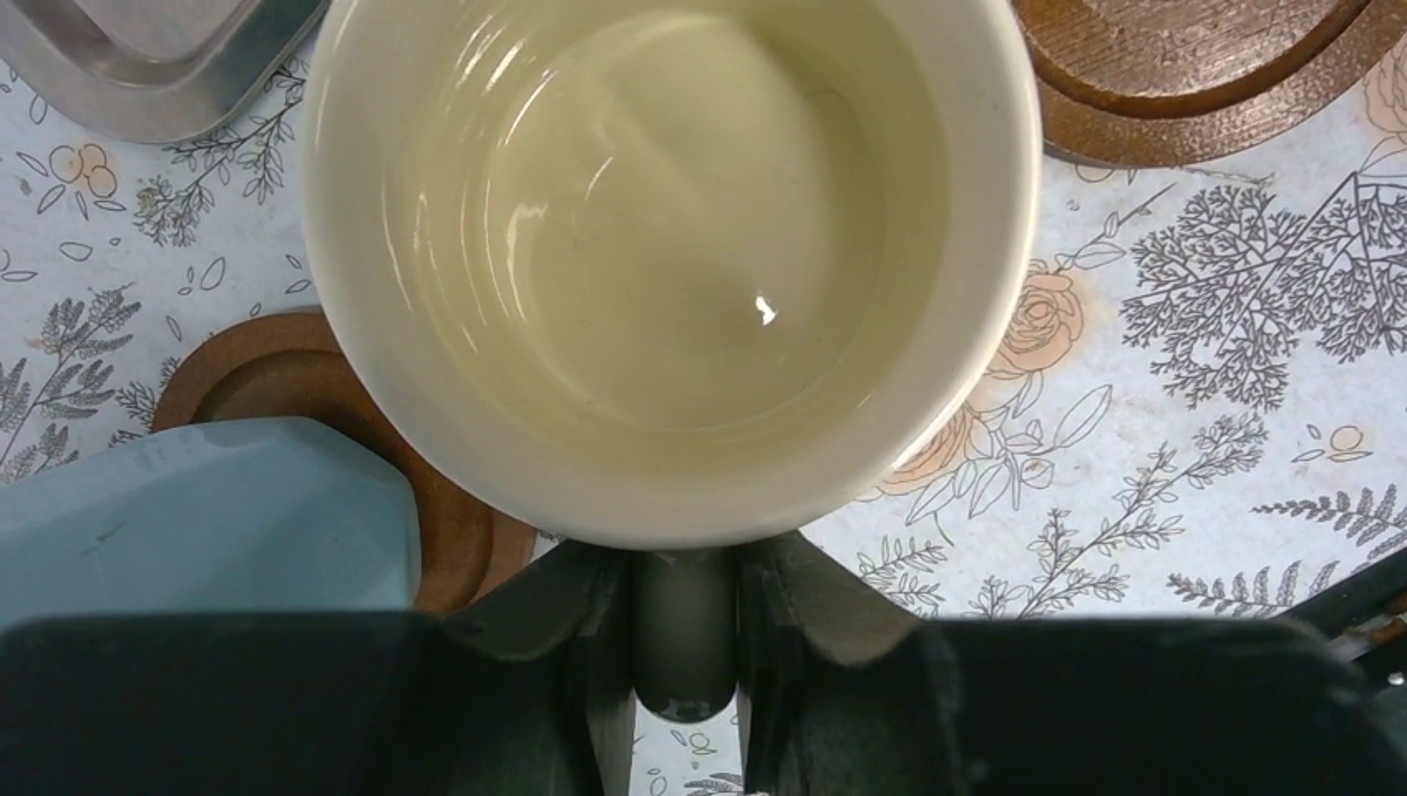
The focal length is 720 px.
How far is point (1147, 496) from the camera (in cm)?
19.3
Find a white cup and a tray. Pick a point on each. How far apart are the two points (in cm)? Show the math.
White cup: pixel (642, 471), depth ≈ 10.3 cm
Tray: pixel (148, 67), depth ≈ 17.4 cm
Offset across the image ≈ 15.9 cm
Depth offset = 17.4 - 10.3 = 7.1 cm
Straight-line distance = sqrt(offset across the image^2 + depth offset^2) = sqrt(15.9^2 + 7.1^2) = 17.4 cm
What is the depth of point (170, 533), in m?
0.129
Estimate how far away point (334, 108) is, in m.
0.088
